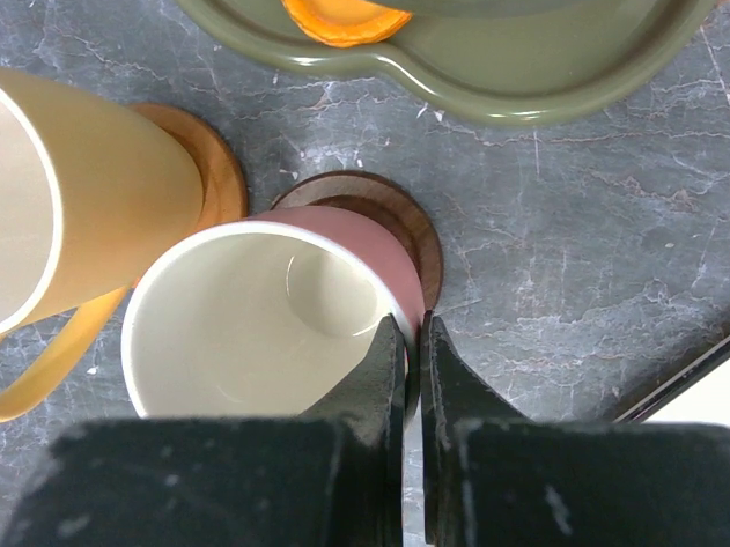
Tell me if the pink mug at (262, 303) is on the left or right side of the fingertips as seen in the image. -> left
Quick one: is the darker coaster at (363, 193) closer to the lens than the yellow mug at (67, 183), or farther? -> farther
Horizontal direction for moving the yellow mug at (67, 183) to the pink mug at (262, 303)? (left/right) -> right
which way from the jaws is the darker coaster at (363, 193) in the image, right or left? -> left
